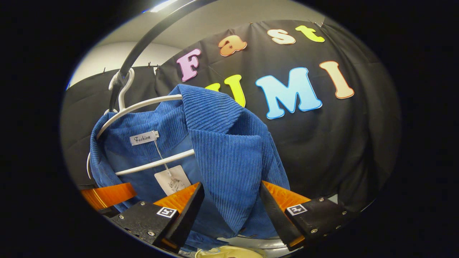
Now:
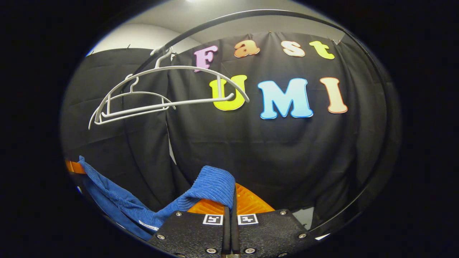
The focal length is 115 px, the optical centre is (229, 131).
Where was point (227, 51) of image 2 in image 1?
[211, 51]
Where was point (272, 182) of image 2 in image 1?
[294, 182]
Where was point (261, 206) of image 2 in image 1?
on the gripper
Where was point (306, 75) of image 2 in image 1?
[304, 63]
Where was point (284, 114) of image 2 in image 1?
[291, 109]
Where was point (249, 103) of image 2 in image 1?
[251, 105]
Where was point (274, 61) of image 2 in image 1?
[266, 53]
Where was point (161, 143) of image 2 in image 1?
hidden
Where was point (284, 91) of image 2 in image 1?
[286, 85]
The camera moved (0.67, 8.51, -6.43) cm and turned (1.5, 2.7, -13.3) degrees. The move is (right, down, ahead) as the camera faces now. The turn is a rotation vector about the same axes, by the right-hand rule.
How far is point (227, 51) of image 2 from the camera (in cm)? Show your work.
In image 1: (211, 51)
Lens distortion: too large to triangulate
Depth ≈ 82.6 cm
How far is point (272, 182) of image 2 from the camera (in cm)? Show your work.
In image 1: (294, 182)
Lens distortion: too large to triangulate
Depth ≈ 68.8 cm
